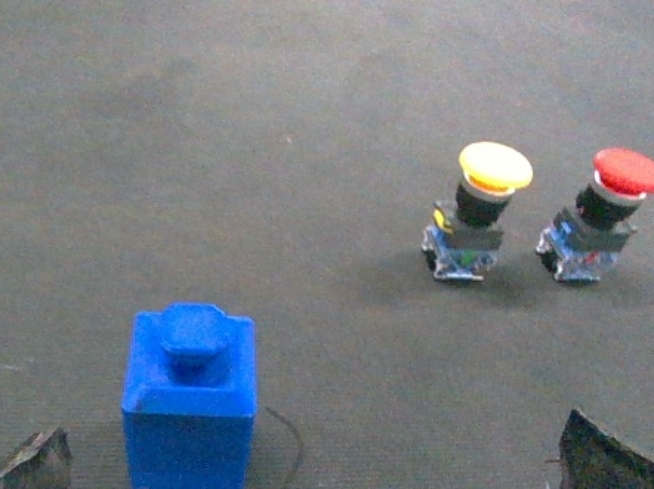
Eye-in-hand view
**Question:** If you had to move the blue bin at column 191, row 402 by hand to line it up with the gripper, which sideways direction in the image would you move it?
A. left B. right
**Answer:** B

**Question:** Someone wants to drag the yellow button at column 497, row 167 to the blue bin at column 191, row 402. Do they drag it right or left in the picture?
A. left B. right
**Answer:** A

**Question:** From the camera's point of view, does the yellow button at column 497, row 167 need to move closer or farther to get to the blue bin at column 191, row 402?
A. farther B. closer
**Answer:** B

